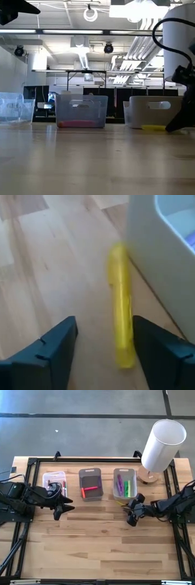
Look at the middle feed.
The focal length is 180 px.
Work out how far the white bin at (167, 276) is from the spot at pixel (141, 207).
4 centimeters

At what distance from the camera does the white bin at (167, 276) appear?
10 centimeters

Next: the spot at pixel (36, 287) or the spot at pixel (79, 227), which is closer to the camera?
the spot at pixel (36, 287)

